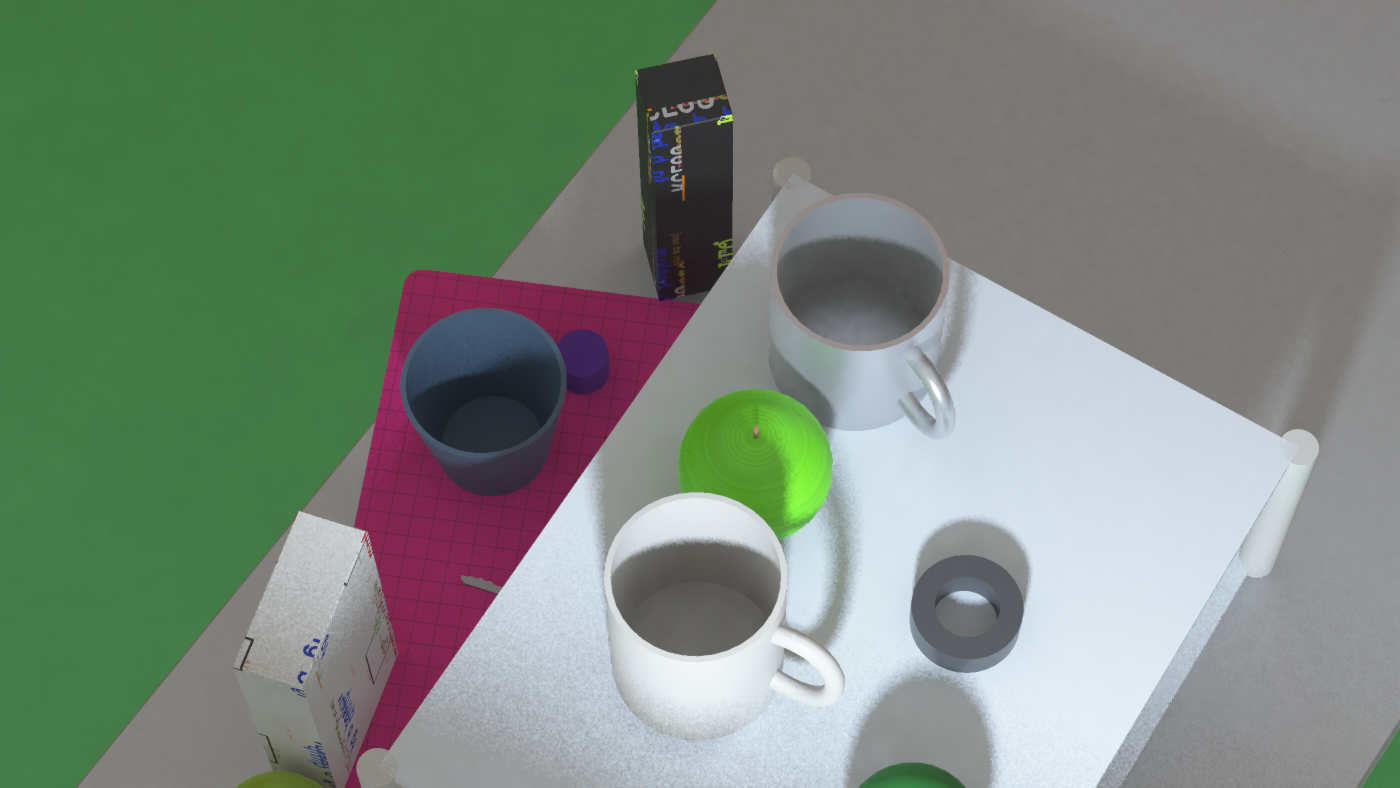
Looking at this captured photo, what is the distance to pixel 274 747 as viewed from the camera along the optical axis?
1702 millimetres

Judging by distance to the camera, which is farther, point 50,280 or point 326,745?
point 50,280

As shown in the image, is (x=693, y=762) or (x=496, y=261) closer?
(x=693, y=762)

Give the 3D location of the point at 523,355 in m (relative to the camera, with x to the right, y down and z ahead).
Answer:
(-0.097, -0.021, 1.804)

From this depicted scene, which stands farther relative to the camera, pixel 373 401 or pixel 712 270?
pixel 373 401

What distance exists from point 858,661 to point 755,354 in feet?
0.578

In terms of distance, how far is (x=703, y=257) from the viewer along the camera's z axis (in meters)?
1.838

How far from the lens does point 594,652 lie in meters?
1.621

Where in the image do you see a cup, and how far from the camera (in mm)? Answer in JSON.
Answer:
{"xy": [485, 397], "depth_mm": 1845}

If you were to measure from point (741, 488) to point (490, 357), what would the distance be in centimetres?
27.2

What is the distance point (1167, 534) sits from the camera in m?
1.646

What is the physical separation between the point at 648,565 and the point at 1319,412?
17.93 inches

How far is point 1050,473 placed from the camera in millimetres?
1661

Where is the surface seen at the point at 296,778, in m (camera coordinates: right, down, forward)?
(-0.210, 0.200, 1.699)

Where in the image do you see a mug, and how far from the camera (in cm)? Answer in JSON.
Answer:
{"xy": [704, 605], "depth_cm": 162.7}

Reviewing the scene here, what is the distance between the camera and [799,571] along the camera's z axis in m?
1.639

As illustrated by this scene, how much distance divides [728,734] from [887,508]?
0.476ft

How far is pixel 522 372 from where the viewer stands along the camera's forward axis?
1817 mm

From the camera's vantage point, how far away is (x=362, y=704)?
1734mm
